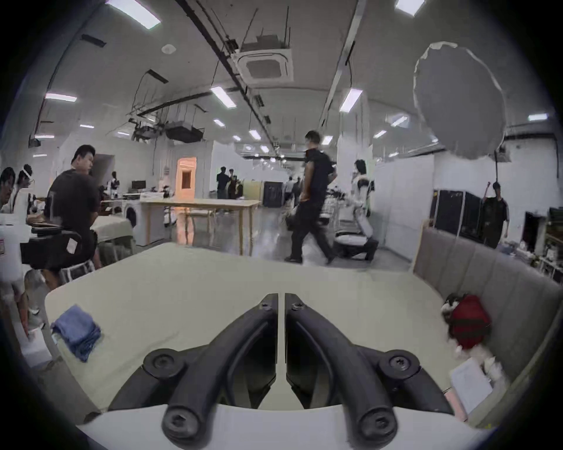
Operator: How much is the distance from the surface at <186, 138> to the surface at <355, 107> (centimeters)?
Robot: 681.8 centimeters
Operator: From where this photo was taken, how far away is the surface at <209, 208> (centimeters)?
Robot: 183.7 centimeters
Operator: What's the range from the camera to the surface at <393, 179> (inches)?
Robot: 104.4 inches
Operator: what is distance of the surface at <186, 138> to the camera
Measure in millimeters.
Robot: 5687 millimeters
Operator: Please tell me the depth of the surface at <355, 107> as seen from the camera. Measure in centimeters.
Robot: 469.8 centimeters
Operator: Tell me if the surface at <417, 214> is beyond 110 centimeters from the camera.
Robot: Yes
